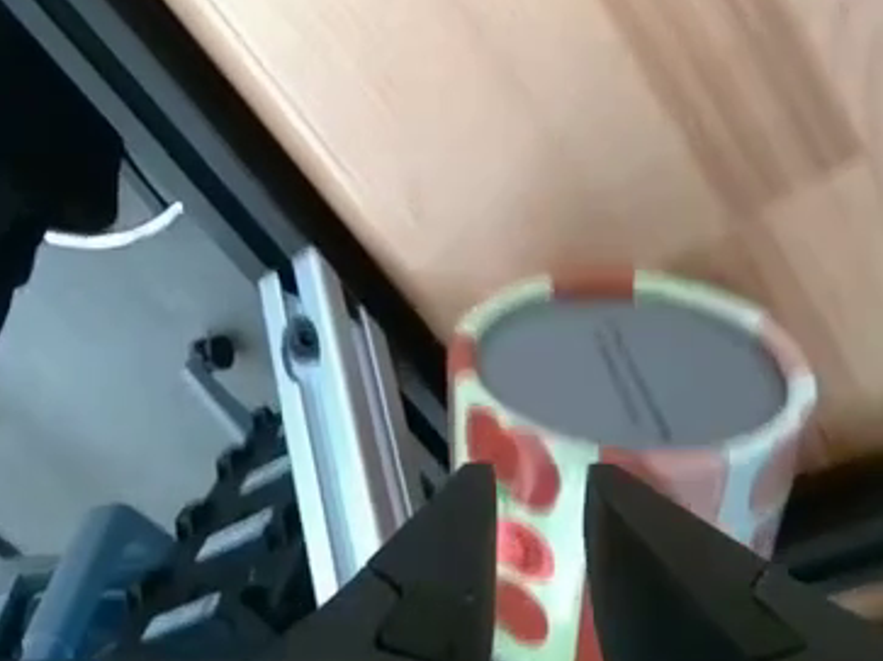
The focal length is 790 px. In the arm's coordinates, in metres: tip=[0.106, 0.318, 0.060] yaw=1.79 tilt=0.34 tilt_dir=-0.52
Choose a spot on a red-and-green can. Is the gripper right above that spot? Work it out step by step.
Red-and-green can: pixel (636, 445)
Spot straight below the gripper: (572, 383)
Gap right in the image ≈ 0.011 m
Gap up in the image ≈ 0.000 m
Image right, in the arm's axes = (cos(yaw), sin(yaw)) = (cos(1.79), sin(1.79)) = (-0.217, 0.976)
Image up, in the arm's axes = (-sin(yaw), cos(yaw)) = (-0.976, -0.217)
Move = gap right × image right + gap up × image up = 0.011 × (-0.217, 0.976) + 0.000 × (-0.976, -0.217) = (-0.002, 0.011) m
Goal = tip + move = (0.106, 0.318) + (-0.002, 0.011) = (0.104, 0.329) m
Distance to move = √((-0.002)² + 0.011²) = 0.011 m
Lined up (within 0.02 m)? 0.011 < 0.02, so yes
